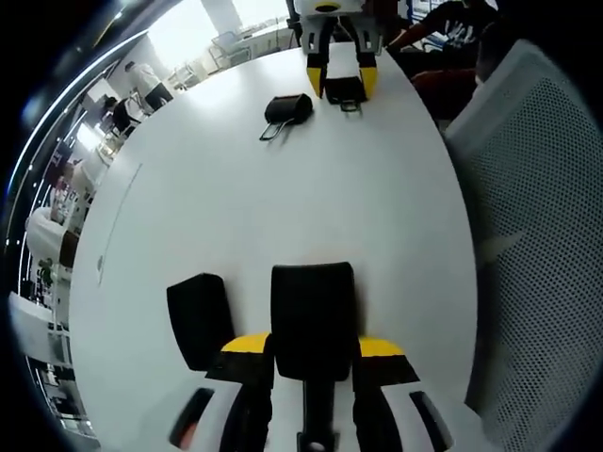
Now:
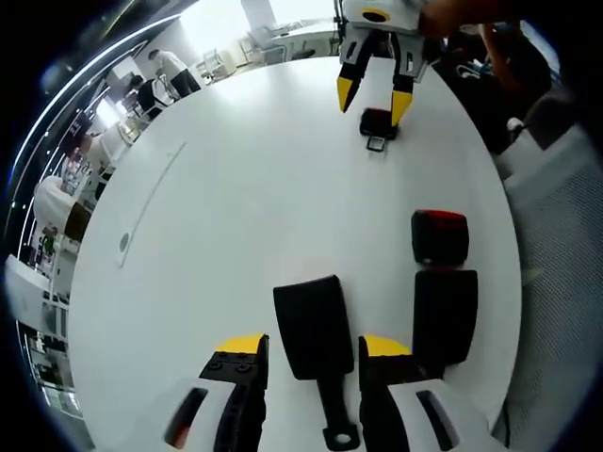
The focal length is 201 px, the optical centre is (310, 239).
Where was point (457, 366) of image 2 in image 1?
hidden
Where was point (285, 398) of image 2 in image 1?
hidden
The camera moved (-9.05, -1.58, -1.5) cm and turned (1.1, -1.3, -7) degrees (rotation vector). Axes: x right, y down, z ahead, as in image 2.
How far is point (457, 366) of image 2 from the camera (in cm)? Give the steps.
In image 1: hidden, so can't triangulate
Estimated depth: about 12.0 cm
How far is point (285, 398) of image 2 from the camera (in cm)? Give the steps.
In image 1: hidden, so can't triangulate
Estimated depth: about 13.9 cm
